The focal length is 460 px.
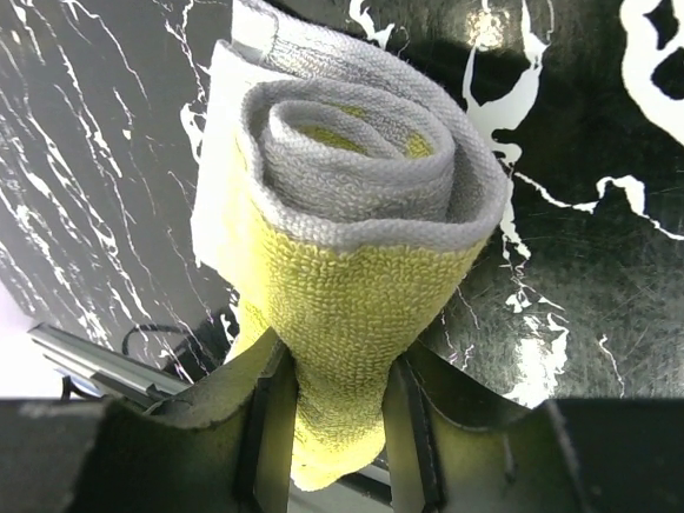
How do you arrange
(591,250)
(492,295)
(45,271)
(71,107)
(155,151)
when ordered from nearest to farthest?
(591,250) < (492,295) < (155,151) < (71,107) < (45,271)

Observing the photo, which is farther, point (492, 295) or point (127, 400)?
point (127, 400)

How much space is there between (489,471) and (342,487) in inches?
11.31

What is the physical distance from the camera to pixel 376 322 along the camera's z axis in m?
0.102

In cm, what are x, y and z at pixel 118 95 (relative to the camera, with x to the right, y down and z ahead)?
(-10.8, -7.8, 22.2)

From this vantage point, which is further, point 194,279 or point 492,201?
point 194,279

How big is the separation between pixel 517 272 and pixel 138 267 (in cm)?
25.7

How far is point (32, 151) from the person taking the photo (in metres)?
0.317

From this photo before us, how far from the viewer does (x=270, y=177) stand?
0.325 ft

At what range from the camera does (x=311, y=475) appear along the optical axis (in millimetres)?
161

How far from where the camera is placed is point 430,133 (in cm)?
11.3

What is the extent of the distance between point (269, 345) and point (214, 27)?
0.394 feet

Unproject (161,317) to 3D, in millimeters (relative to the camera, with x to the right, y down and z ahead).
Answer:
(-131, 44, 334)

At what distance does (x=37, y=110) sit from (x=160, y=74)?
14.0 cm

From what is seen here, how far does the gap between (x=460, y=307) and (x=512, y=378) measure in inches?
1.30

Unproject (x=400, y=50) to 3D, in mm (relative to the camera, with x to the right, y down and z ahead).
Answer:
(17, -58, 129)

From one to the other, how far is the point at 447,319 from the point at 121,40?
18.1 cm

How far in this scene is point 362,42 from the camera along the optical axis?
13.1 cm

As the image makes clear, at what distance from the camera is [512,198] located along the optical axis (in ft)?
0.434

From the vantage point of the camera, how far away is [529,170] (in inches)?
4.94

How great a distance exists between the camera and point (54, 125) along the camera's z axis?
278 millimetres

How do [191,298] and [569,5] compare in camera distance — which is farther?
[191,298]

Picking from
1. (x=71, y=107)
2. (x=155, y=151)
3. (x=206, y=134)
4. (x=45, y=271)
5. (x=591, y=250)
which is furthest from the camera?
(x=45, y=271)
